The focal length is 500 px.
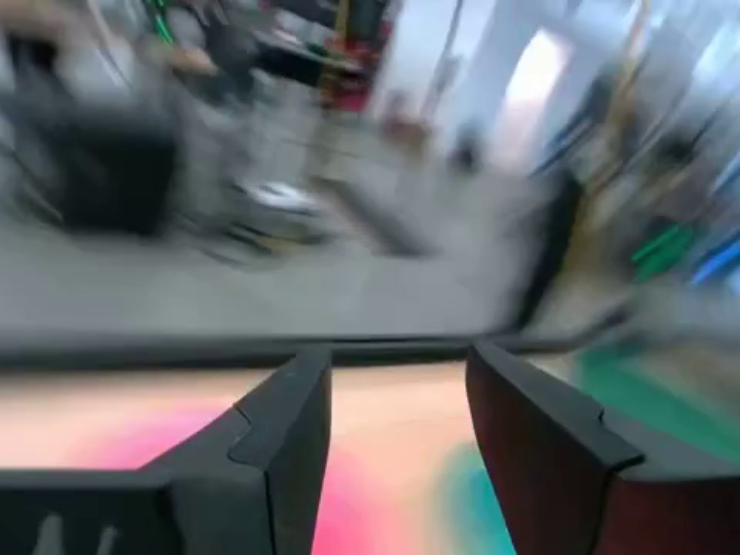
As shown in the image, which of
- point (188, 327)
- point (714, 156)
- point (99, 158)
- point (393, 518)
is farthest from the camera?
point (714, 156)

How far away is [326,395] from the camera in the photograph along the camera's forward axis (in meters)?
0.093

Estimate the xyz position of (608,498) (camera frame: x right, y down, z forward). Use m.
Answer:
(0.027, 0.025, 0.057)

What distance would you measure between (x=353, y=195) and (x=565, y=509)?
4.171 meters

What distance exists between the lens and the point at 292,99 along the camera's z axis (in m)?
3.654

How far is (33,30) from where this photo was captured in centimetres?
213.6

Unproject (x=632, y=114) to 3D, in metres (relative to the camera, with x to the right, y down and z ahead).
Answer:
(2.198, -1.362, 4.264)

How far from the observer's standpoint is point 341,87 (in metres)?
2.730

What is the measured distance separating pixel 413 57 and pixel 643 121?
2071mm

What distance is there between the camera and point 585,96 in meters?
4.580

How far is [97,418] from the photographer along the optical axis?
26.2cm

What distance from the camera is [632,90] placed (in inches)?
167.26

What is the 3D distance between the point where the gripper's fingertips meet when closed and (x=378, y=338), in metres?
0.322

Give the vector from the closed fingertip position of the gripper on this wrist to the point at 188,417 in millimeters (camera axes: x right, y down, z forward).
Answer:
(-112, 61, 177)

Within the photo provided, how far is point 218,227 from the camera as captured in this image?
2737mm

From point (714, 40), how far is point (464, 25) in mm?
1983

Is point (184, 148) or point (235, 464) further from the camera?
point (184, 148)

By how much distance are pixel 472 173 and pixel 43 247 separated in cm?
395.6

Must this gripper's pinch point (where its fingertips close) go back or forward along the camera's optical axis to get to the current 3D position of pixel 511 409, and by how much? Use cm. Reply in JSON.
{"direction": "back", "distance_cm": 2.8}

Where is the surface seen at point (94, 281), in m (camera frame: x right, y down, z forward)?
(-1.068, 0.015, 1.884)

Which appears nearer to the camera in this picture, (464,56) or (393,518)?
(393,518)

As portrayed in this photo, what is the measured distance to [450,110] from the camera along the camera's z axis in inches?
191.94

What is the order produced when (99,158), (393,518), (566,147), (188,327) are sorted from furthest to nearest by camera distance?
(566,147)
(99,158)
(188,327)
(393,518)

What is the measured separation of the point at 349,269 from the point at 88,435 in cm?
257.5

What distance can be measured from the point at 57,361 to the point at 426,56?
4.965 metres

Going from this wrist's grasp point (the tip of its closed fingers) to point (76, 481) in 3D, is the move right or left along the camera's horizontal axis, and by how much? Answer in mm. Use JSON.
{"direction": "left", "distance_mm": 26}

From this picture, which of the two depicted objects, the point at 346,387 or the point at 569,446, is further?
the point at 346,387
